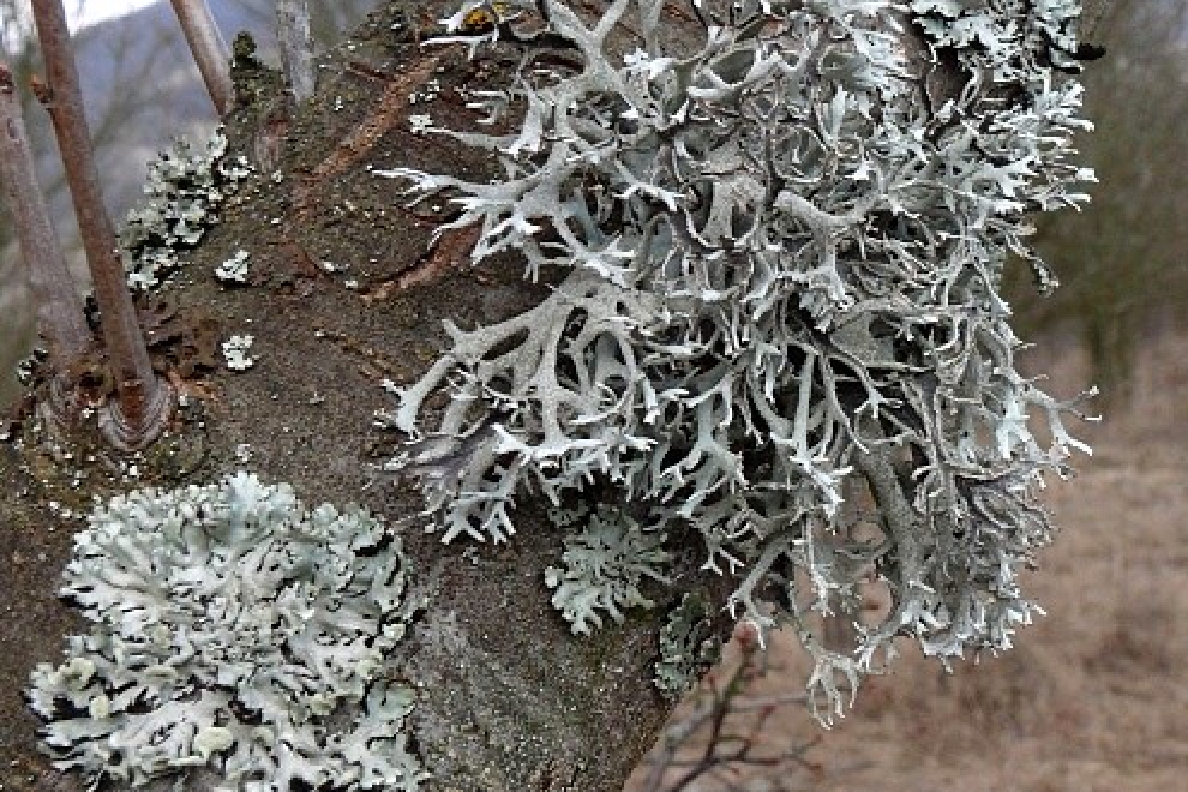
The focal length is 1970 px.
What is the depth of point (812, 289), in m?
0.271
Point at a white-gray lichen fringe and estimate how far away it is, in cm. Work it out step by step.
Location: (241, 656)
Endpoints: (68, 565), (423, 776)
Span in the image = √((423 − 68)² + (776 − 565)²) = 413 px
Real span ≈ 5.1 cm
Depth = focal length × real span / span in the image = 1970 × 5.1 / 413 = 24.3 cm
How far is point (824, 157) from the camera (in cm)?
27.6
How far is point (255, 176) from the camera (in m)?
0.278
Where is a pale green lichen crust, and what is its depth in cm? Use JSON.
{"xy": [776, 277], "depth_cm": 26.5}
